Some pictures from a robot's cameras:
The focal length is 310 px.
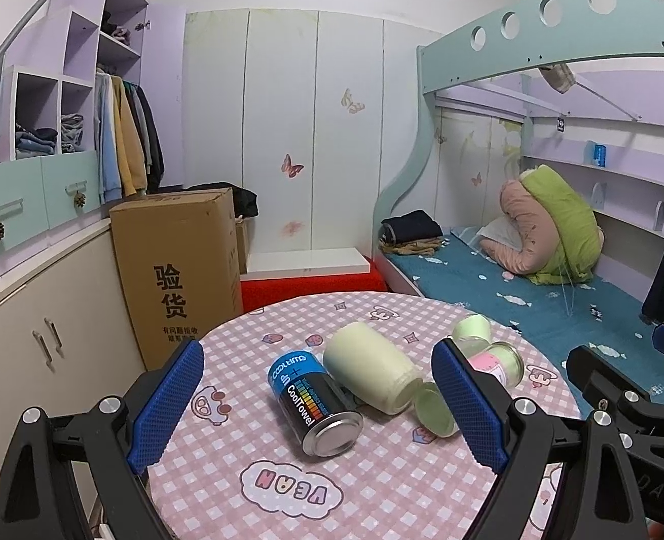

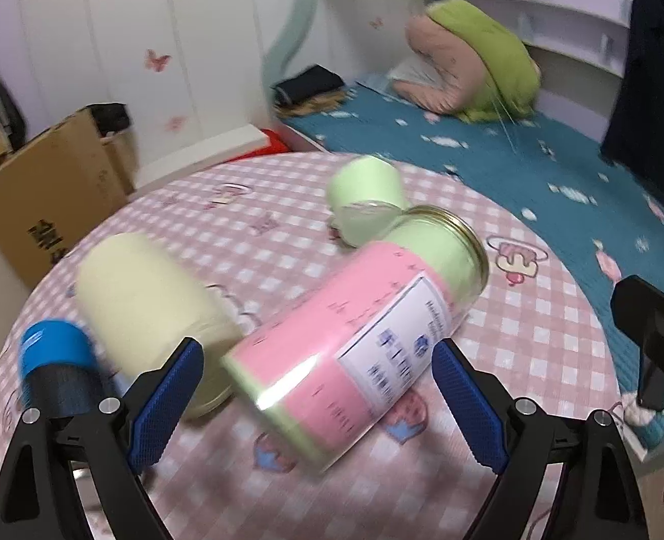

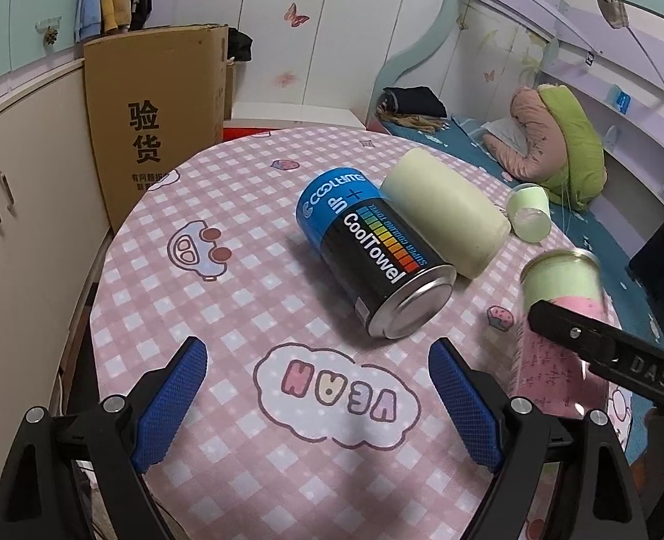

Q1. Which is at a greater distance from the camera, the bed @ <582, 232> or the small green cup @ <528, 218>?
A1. The bed

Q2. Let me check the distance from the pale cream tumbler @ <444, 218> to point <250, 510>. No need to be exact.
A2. 23cm

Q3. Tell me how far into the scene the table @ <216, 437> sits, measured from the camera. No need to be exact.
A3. 13cm

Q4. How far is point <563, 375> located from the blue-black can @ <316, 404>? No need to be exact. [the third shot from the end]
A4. 85cm

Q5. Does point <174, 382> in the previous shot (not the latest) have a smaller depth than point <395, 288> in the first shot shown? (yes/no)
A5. Yes

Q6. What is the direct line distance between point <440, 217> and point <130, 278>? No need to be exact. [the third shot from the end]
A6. 178cm

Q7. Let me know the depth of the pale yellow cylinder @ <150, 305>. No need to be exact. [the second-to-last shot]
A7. 13cm

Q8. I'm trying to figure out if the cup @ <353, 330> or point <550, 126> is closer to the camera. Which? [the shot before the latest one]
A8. The cup @ <353, 330>

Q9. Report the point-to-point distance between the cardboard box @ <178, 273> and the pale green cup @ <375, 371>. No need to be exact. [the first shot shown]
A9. 93cm

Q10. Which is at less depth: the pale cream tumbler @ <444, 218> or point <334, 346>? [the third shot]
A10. Point <334, 346>

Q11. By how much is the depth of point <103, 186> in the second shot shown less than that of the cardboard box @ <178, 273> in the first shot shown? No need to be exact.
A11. 24cm

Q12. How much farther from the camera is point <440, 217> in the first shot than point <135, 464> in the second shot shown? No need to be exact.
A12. 187cm

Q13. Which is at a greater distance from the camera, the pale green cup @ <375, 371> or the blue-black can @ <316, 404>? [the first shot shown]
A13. The pale green cup

